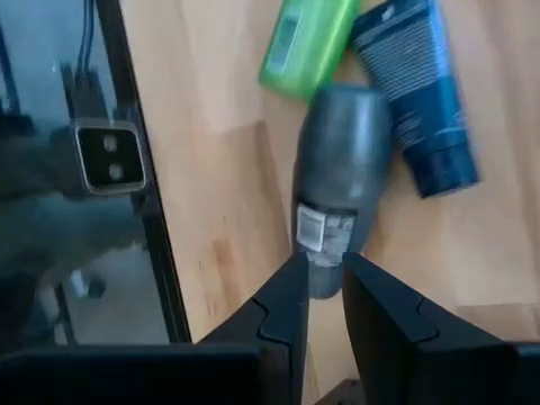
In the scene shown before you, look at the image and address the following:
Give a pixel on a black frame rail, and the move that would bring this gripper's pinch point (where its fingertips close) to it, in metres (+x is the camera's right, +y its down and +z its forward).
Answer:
(160, 246), offset (-0.098, 0.014, 0.164)

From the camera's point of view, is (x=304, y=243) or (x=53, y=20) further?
(x=53, y=20)

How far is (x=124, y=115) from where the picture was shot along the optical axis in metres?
0.255

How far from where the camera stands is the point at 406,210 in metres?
0.189

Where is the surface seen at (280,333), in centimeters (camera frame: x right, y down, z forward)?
(0.2, 2.2, 6.0)

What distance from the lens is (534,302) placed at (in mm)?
167

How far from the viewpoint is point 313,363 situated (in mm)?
228

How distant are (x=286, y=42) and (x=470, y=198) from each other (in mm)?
121

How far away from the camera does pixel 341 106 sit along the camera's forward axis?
157 mm

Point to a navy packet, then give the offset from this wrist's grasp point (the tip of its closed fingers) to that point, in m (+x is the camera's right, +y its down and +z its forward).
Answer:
[422, 101], offset (0.050, -0.064, 0.051)

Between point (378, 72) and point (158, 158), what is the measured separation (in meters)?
0.162

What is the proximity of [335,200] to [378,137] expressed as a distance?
0.034m

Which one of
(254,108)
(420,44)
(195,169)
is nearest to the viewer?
(420,44)

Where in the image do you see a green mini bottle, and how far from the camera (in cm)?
(308, 41), 17.6 cm

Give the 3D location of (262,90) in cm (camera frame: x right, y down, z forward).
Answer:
(-0.4, -6.7, 21.8)

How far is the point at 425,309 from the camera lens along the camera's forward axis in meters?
0.067

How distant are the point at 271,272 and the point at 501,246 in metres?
0.131

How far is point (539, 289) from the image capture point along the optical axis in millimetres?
165

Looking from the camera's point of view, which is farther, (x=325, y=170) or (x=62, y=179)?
(x=62, y=179)

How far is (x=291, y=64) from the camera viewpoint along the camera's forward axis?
0.595 feet
